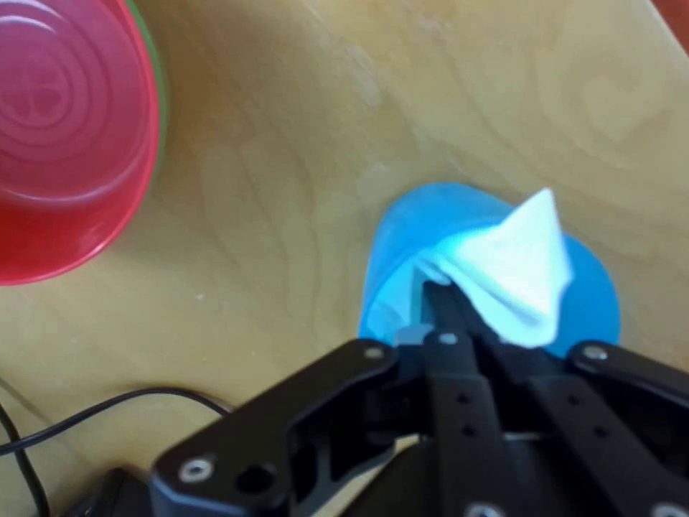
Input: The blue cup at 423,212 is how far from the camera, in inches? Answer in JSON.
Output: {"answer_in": 7}
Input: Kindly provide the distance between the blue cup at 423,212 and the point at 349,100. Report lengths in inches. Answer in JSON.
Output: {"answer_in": 2}
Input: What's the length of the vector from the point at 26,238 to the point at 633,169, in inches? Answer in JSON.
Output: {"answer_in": 9}
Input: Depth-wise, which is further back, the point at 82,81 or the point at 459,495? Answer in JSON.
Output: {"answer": "point at 82,81"}
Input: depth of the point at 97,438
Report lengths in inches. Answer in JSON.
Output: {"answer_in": 10}
